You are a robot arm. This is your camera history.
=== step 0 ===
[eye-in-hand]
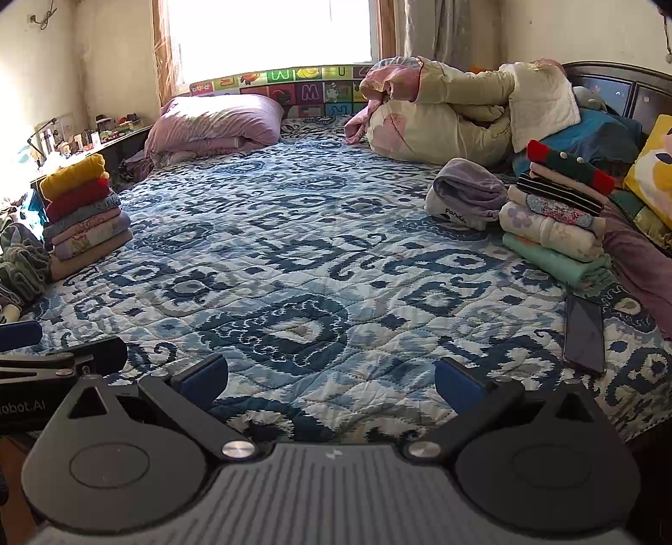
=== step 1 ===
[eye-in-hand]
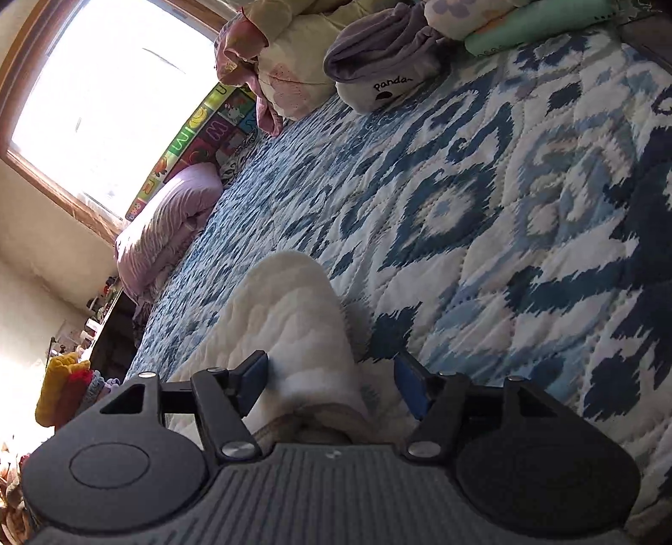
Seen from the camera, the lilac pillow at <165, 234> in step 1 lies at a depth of 1201 mm.
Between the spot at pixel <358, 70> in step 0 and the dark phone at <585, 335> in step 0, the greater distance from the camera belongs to the spot at pixel <358, 70> in step 0.
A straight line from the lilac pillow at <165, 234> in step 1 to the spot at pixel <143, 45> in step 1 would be 1270 mm long.
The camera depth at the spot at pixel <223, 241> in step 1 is 681 mm.
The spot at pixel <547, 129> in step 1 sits 148 mm from the camera.
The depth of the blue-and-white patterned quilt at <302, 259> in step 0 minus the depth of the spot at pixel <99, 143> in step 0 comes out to -776 mm.
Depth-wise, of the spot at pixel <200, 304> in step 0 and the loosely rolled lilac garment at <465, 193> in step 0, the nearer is the spot at pixel <200, 304> in step 0.
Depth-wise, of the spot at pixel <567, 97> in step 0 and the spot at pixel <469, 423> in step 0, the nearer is the spot at pixel <469, 423> in step 0.
